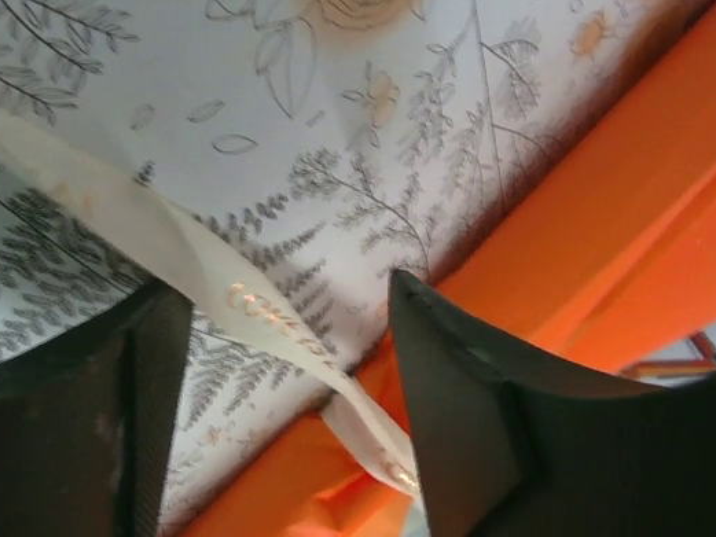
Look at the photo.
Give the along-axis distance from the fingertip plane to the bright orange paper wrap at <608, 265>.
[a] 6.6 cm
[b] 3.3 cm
b
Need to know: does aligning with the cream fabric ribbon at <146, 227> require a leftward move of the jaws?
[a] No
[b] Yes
b
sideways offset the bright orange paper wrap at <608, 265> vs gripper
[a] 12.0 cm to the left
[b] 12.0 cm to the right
b
